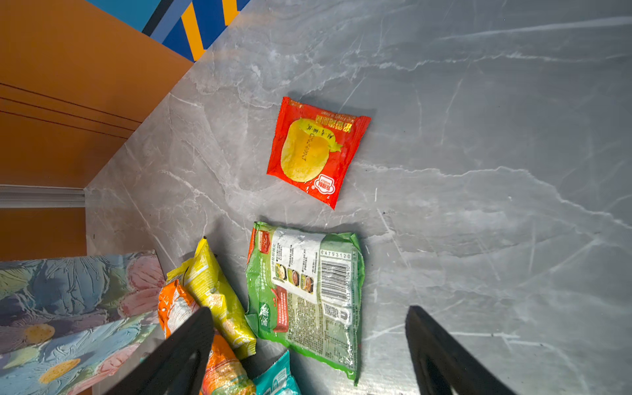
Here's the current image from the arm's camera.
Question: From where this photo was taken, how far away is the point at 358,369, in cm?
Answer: Around 20.0 cm.

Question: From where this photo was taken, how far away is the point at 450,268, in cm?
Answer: Around 16.8 cm.

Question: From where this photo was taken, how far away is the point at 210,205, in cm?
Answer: Around 33.2 cm.

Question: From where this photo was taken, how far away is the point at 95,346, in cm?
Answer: Around 30.7 cm.

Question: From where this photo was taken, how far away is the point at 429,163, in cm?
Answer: Around 17.9 cm.

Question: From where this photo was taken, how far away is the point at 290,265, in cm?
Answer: Around 23.1 cm.

